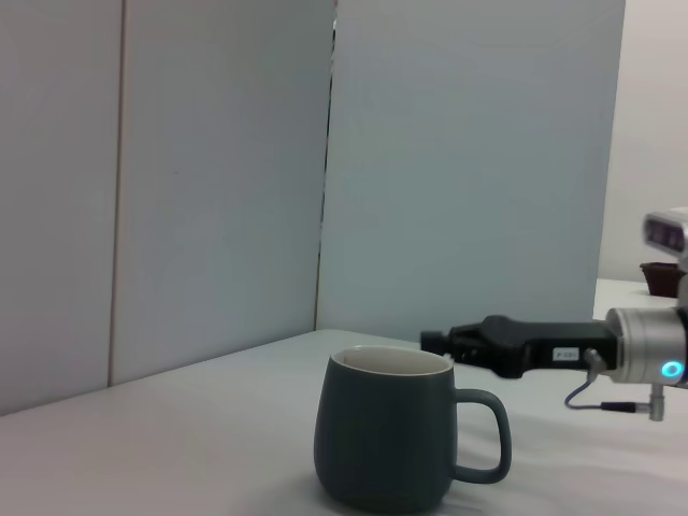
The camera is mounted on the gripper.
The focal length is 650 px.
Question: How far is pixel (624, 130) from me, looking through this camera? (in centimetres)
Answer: 239.4cm

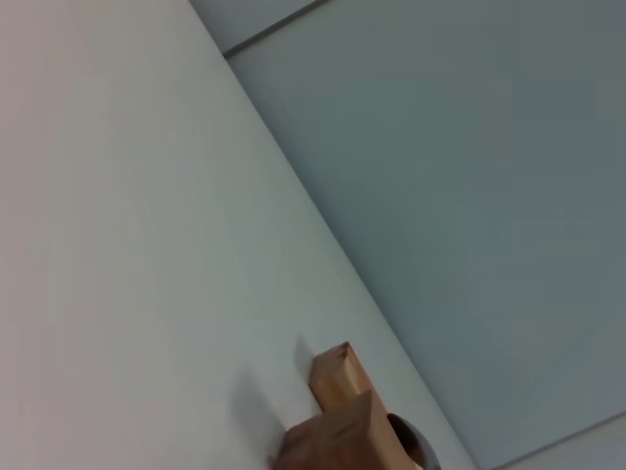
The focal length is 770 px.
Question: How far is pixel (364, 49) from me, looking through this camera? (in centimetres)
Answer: 47.6cm

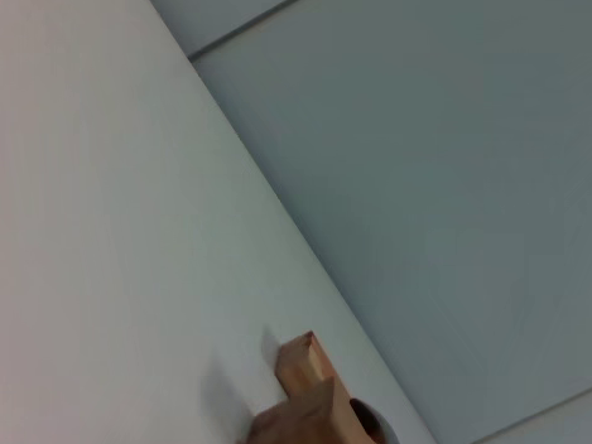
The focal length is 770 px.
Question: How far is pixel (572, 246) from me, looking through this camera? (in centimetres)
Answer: 56.5cm

